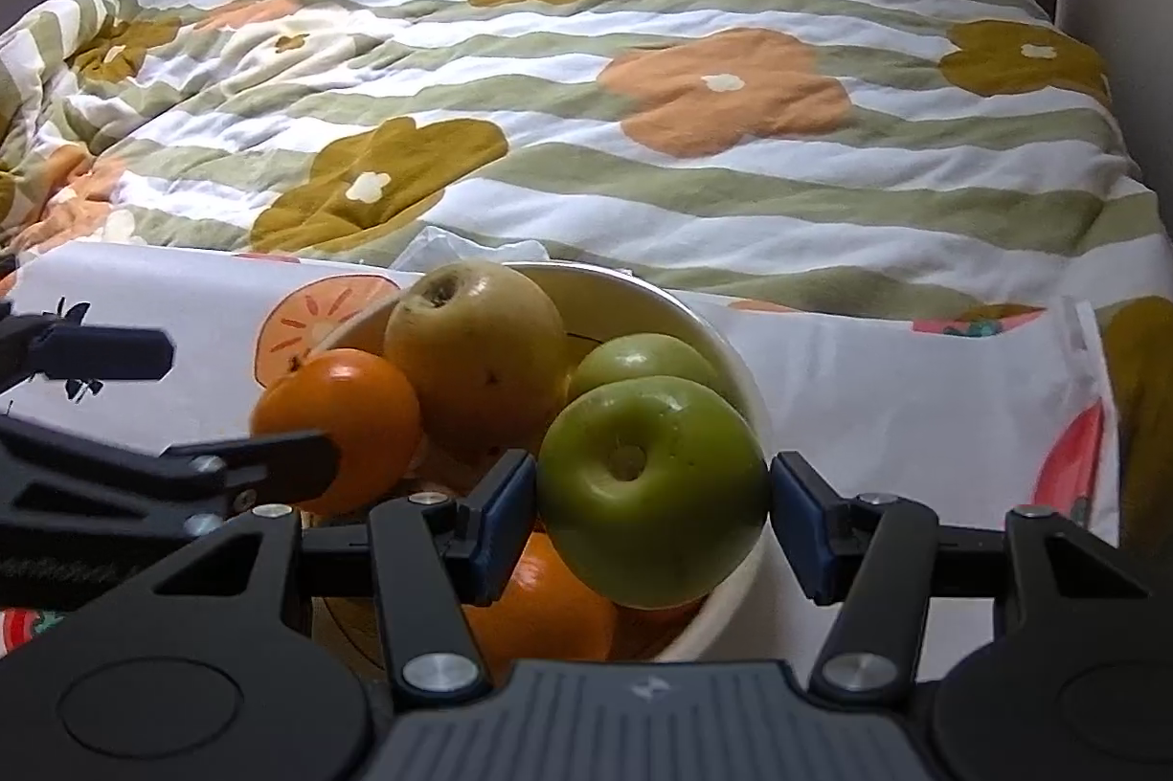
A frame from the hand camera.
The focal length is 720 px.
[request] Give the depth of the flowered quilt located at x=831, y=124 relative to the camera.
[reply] Close to 733 millimetres.
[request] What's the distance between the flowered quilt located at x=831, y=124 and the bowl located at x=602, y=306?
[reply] approx 521 millimetres
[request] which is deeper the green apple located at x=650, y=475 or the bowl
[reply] The farther one is the bowl.
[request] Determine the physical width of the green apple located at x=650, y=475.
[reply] Just about 44 millimetres.
